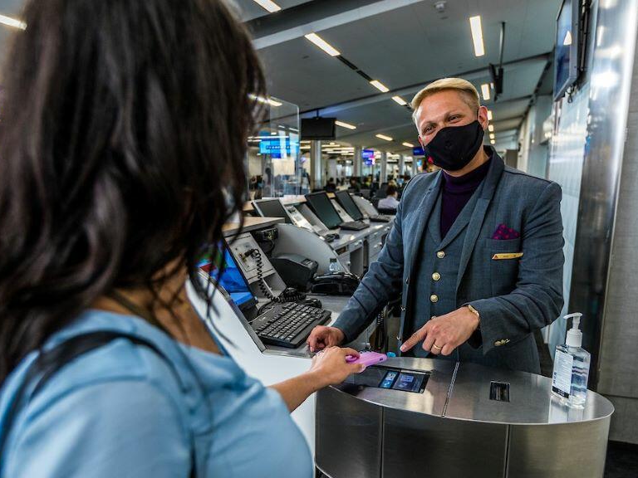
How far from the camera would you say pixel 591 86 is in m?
3.17

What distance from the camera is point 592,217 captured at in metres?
2.97

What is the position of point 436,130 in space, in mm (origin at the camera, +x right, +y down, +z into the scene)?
(401, -369, 1553)

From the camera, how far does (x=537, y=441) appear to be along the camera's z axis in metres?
1.08

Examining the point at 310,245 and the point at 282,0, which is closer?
the point at 310,245

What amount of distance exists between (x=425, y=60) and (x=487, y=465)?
1100 cm

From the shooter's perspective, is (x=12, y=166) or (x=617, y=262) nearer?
(x=12, y=166)

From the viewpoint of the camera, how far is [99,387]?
1.18ft

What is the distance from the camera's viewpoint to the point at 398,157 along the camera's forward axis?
46.5 m

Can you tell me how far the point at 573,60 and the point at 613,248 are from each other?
5.15 feet

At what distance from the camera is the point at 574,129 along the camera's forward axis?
3802mm

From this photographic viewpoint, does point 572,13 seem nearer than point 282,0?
Yes

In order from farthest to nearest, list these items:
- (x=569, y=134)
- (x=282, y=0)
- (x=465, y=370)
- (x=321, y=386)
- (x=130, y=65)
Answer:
(x=282, y=0) → (x=569, y=134) → (x=465, y=370) → (x=321, y=386) → (x=130, y=65)

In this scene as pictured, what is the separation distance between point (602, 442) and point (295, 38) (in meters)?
8.36

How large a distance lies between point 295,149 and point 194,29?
11330mm

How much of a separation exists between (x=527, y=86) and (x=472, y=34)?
20.5ft

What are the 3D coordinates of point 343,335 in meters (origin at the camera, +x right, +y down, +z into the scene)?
(0.08, 0.31, 1.49)

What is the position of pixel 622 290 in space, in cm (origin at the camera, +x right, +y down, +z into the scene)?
(178, 30, 266)

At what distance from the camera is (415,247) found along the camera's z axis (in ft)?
5.09

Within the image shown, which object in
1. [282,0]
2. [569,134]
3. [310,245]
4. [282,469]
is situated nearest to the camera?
[282,469]

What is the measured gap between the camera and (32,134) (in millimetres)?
399

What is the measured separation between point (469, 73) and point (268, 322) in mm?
12681

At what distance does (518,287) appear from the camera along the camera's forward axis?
138 centimetres
